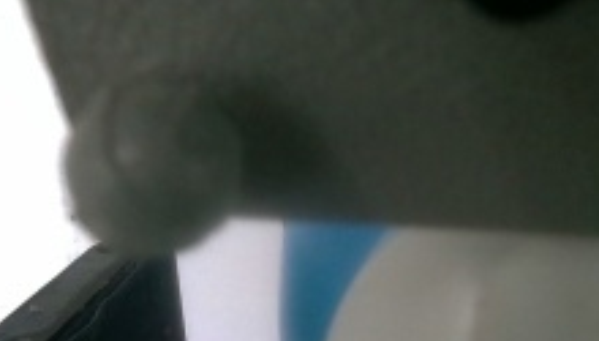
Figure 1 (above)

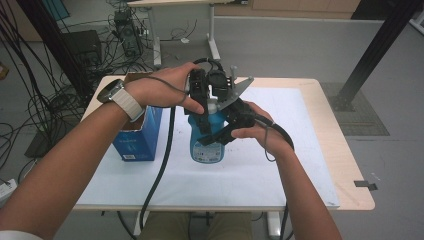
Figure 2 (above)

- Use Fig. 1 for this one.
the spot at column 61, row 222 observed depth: 355 millimeters
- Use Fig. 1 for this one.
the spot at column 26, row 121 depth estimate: 351 millimeters
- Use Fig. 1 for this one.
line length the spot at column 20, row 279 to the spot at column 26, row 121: 92 millimeters
